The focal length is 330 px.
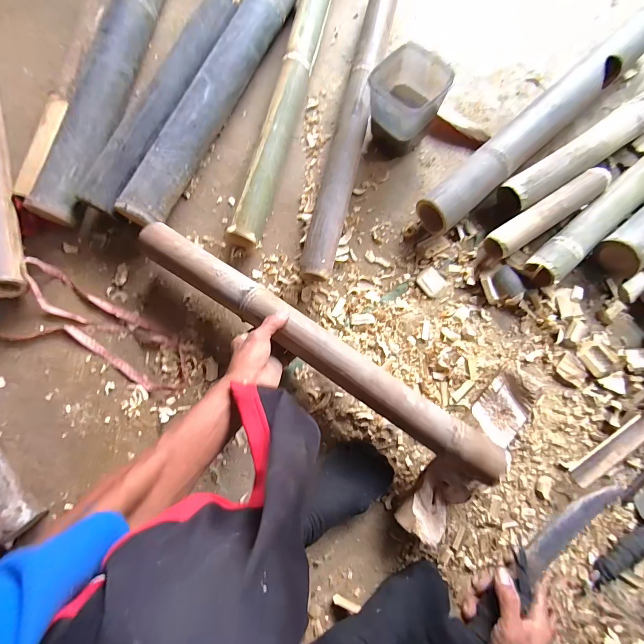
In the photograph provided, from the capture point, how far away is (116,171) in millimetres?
589

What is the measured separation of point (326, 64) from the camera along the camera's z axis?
0.68m

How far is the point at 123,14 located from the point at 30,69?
0.702ft

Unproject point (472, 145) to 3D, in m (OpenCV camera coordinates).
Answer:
(0.288, -0.336, 0.637)

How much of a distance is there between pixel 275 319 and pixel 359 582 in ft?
1.41

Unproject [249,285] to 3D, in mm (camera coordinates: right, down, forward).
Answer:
(-114, -57, 533)

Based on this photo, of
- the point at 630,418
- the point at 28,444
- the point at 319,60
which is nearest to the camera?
the point at 630,418

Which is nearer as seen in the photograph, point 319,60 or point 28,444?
point 28,444

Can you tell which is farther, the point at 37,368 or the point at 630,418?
the point at 37,368

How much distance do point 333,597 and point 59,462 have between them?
496mm

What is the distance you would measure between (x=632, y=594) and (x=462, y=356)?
41.5 centimetres

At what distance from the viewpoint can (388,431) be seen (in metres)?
0.55

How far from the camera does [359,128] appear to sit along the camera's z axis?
0.61m

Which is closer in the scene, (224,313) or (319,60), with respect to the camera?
(224,313)

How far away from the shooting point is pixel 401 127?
0.57 meters

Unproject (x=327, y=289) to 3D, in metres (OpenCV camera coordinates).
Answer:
(0.012, -0.059, 0.613)

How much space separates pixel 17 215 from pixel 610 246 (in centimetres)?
101.9

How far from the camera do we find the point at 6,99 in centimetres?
66.2

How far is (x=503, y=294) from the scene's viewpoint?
0.58 meters

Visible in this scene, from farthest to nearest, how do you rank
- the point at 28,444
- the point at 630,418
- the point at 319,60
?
1. the point at 319,60
2. the point at 28,444
3. the point at 630,418

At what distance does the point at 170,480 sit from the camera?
34.9cm

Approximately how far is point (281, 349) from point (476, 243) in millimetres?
404

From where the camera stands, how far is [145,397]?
22.89 inches
